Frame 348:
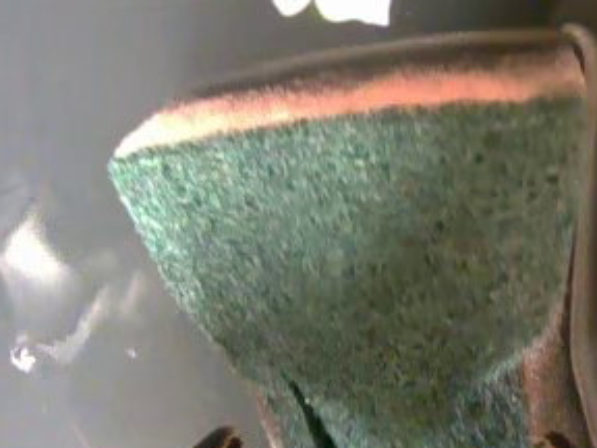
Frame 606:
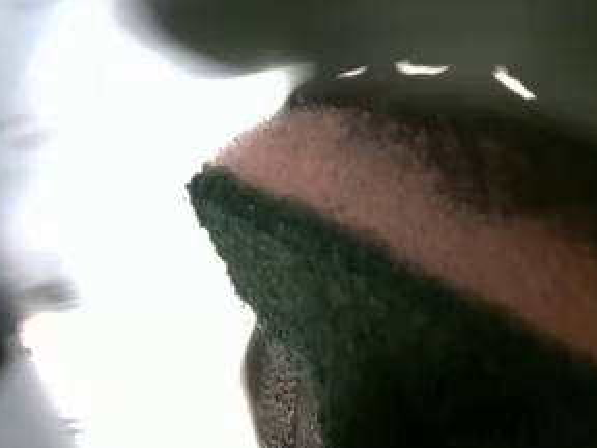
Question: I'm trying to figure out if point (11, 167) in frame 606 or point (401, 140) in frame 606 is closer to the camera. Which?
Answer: point (401, 140) in frame 606

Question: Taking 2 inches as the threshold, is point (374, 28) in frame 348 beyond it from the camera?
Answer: yep

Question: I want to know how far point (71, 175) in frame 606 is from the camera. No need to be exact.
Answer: around 4 inches

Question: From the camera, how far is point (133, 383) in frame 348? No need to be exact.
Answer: around 5 inches

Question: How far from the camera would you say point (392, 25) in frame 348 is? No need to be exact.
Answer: around 4 inches

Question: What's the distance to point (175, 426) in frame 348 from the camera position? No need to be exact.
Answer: around 5 inches

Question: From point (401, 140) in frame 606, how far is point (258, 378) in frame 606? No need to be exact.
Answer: around 2 inches

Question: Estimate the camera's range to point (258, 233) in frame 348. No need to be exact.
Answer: around 3 inches

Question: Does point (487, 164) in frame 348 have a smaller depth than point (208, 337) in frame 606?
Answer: yep

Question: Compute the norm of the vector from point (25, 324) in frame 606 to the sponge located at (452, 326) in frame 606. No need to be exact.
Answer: around 3 inches

